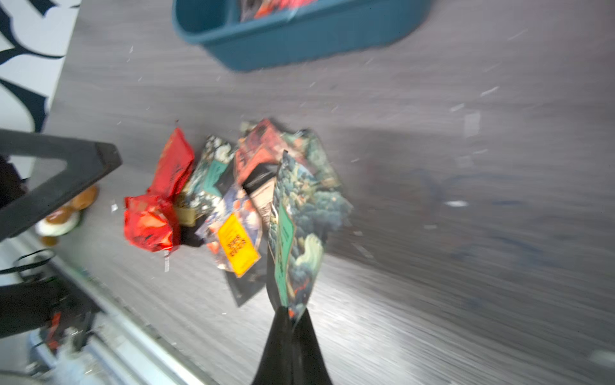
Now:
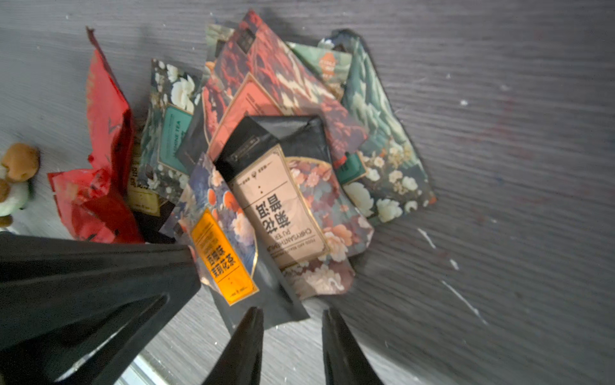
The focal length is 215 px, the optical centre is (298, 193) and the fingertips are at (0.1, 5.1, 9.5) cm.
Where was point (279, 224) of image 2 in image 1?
[273, 216]
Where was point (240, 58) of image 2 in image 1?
[258, 138]
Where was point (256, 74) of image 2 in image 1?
[265, 145]
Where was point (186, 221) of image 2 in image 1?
[216, 223]
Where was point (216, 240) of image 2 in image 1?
[236, 230]
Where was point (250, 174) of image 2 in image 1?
[260, 191]
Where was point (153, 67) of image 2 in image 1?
[206, 139]
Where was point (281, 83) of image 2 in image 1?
[276, 150]
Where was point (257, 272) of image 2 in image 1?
[260, 245]
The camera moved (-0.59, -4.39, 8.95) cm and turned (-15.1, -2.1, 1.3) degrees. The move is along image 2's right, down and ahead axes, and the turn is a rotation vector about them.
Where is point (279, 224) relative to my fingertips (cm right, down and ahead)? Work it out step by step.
Match in image 1: (273, 216)
Lens distortion: small
Without the rotation = (273, 216) rotated by (15.1, 2.1, -1.3) degrees = (281, 159)
Shift in y = 159 - 224 = -65 px
Pixels from centre = 159 - 193 = -34 px
Depth = (focal length * move down - pixels from centre * move ahead) / shift = (215 * (-4.39) - (-34) * 8.95) / (-65) = (-943.85 - (-304.3)) / (-65) = -639.55 / (-65) = 9.8 cm
Right of the camera = (x - centre x) * depth / focal length = (279 - 298) * 9.8 / 215 = -0.9 cm
Down from the camera = (y - centre y) * depth / focal length = (224 - 193) * 9.8 / 215 = 1.4 cm
From the fingertips = (right, down, depth) - fingertips = (-0.9, 1.4, 9.8) - (0.1, 5.1, 9.5) = (-1.0, -3.7, 0.3) cm
Between the fingers? no
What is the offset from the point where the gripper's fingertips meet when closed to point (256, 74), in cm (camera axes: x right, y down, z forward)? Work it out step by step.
Match in image 1: (265, 145)
Lens distortion: small, but non-square pixels can throw off triangulation
Depth by eye: about 9.2 cm
Right of the camera: about -1.8 cm
Down from the camera: about -4.7 cm
From the fingertips = (right, down, depth) - fingertips = (-1.8, -4.7, 9.2) - (0.1, 5.1, 9.5) = (-1.9, -9.8, -0.3) cm
Between the fingers? no
